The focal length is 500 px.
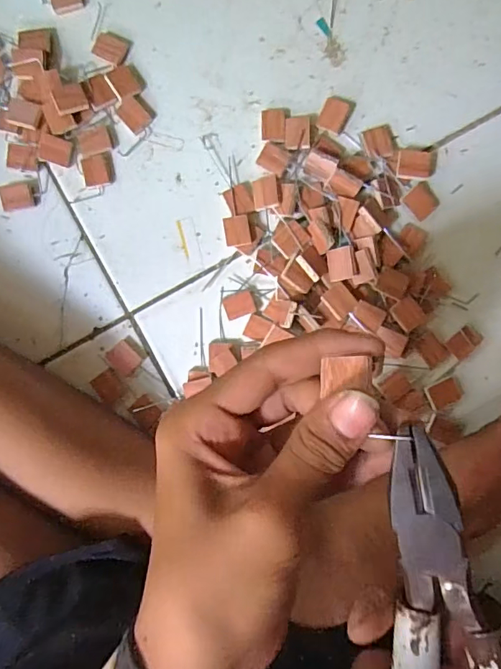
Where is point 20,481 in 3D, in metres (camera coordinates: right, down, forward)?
(-0.150, 0.096, 0.322)

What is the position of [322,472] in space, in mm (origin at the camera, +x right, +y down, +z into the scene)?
(27, 50, 182)

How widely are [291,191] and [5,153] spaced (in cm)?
22.4

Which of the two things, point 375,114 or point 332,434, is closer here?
point 332,434

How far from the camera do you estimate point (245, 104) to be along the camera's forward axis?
1.283ft

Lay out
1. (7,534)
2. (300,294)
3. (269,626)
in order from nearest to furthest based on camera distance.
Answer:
(269,626) → (7,534) → (300,294)

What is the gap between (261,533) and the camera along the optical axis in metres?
0.169

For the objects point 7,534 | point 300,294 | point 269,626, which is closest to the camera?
point 269,626

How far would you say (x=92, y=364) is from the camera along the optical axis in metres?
0.392

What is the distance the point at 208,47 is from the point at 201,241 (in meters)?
0.151

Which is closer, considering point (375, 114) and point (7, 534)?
point (7, 534)

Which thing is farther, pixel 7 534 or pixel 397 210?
pixel 397 210

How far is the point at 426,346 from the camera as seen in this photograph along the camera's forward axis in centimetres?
38.7

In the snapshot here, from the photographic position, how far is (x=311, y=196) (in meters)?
0.386

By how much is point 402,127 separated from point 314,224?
0.357ft

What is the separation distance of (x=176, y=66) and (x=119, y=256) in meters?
0.155

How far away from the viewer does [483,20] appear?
38.7 centimetres

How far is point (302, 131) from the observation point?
378mm

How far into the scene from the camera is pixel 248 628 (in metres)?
0.166

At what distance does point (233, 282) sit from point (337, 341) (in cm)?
20.4

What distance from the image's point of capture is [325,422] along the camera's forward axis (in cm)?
18.4

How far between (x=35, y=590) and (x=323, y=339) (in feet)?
0.833

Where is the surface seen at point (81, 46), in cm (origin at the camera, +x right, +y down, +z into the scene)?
(-13.2, -22.4, 38.6)
